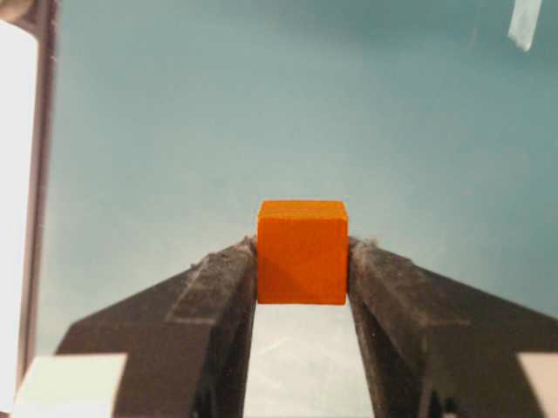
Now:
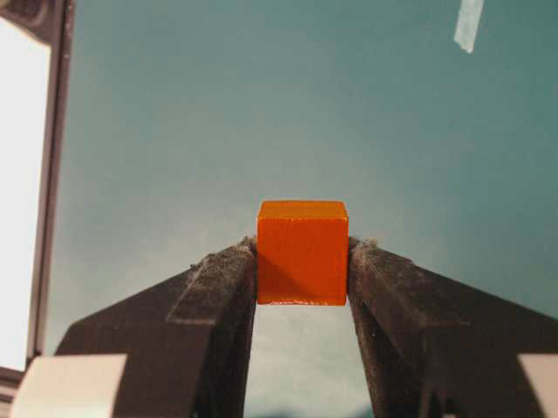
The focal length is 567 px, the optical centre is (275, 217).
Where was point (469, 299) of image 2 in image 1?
on the gripper
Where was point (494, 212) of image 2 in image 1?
[554, 240]
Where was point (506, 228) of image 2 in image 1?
out of view
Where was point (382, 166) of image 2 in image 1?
[418, 185]
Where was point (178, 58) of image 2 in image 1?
[180, 59]
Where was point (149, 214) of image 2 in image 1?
[148, 237]
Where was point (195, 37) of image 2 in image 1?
[200, 33]
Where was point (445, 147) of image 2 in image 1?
[495, 163]
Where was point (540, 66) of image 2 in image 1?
out of view
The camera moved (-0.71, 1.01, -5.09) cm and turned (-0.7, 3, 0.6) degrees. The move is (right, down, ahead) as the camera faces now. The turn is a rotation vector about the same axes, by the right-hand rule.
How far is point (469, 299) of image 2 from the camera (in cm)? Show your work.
Match in image 1: it moves with the camera, so can't triangulate
Depth by eye ~ 9.2 cm
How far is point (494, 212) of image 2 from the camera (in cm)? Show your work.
Match in image 1: (554, 240)
Lens distortion: small
Corrected for the turn = (554, 240) rotated by (0.7, -3, -0.6) degrees = (518, 230)
Parallax in x = 518 - 494 = 24 px
Pixels from centre = 518 - 275 = 243 px
Depth = (focal length * move right - pixels from centre * move ahead) / parallax = (567 * (-0.71) - 243 * (-5.09)) / 24 = (-402.57 - (-1236.87)) / 24 = 834.3 / 24 = 34.8 cm
